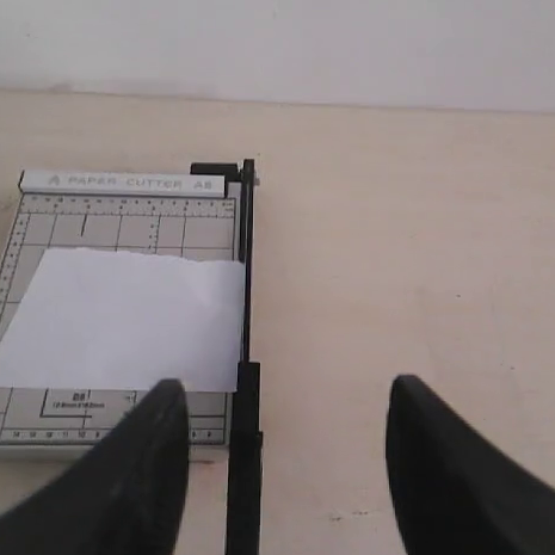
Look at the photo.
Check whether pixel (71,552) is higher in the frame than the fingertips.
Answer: no
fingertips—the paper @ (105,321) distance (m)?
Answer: ~0.327m
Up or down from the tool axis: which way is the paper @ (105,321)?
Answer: down
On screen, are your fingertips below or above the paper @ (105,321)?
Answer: below
